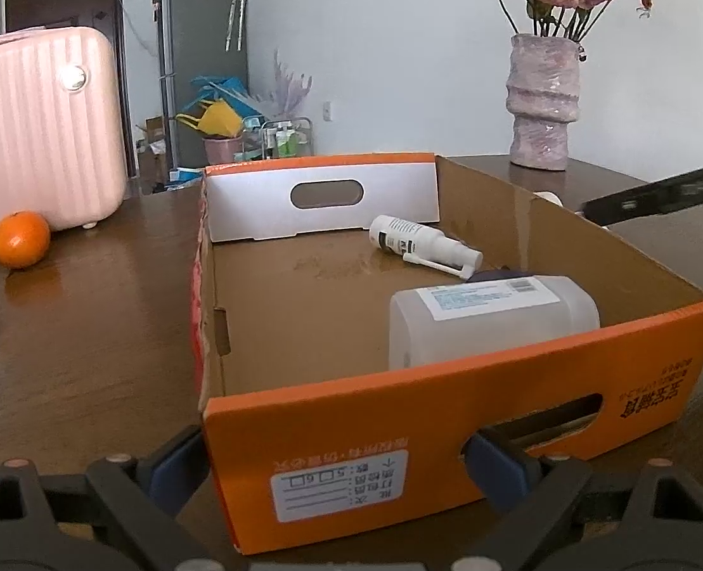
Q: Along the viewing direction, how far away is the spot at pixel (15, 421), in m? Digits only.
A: 0.20
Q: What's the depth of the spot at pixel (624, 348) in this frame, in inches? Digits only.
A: 6
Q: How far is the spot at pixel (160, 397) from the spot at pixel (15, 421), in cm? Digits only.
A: 9
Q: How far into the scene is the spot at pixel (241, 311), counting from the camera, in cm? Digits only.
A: 30
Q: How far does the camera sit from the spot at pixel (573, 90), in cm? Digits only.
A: 70
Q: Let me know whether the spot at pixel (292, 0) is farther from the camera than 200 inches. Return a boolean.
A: False
